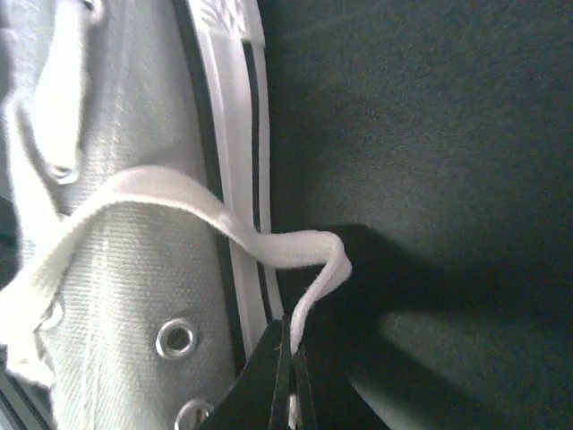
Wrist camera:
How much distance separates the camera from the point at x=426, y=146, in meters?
approximately 0.080 meters
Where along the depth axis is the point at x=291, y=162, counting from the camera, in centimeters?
approximately 10.1 centimeters
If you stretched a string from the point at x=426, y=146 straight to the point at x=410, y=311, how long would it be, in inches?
approximately 1.6 inches
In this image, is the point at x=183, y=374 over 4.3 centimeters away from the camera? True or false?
true
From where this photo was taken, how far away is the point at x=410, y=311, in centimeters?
approximately 8.7 centimeters
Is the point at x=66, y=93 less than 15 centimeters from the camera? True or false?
true
